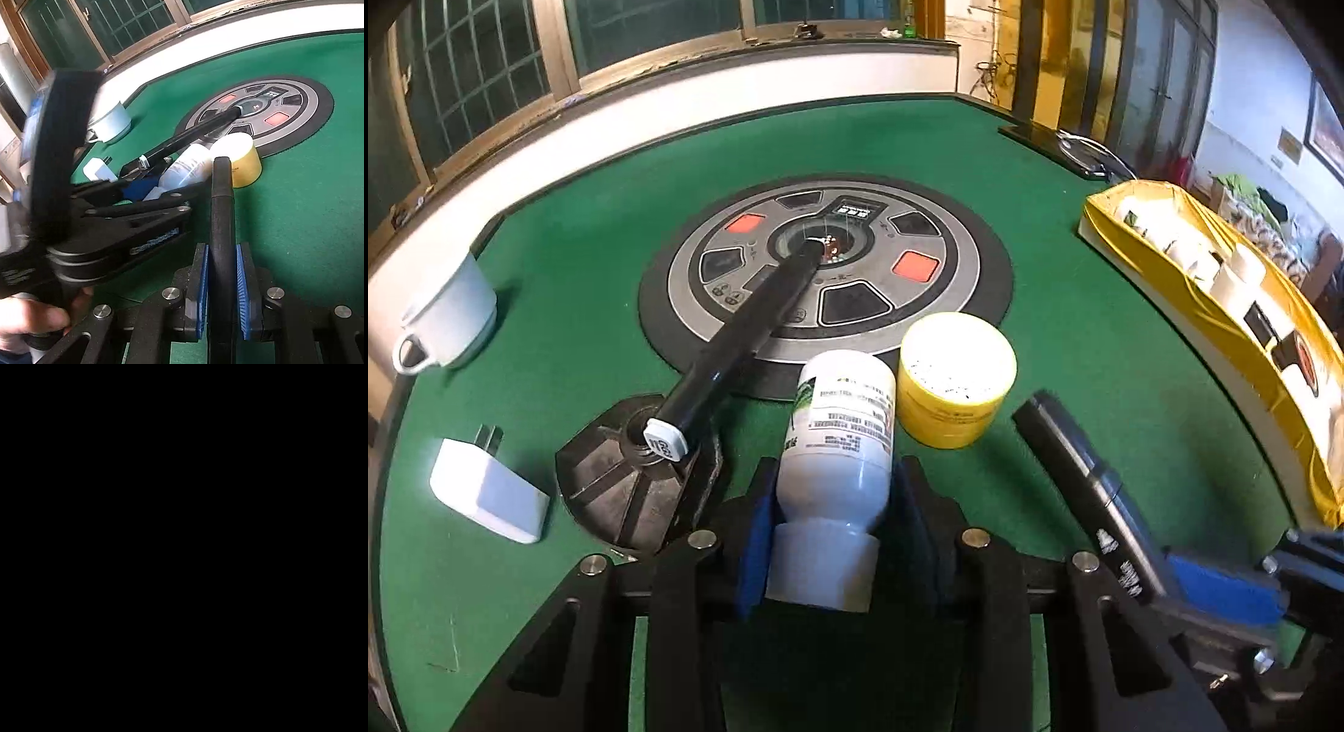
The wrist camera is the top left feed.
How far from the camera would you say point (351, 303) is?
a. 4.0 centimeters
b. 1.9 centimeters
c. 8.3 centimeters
c. 8.3 centimeters
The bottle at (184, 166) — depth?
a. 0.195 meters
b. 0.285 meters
a. 0.195 meters
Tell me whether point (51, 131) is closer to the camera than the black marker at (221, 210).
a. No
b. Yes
b. Yes
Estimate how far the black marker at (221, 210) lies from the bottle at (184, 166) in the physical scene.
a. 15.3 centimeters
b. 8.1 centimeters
b. 8.1 centimeters
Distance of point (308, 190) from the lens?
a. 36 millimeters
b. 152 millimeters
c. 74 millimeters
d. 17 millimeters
b. 152 millimeters
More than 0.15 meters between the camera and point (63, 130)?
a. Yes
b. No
b. No
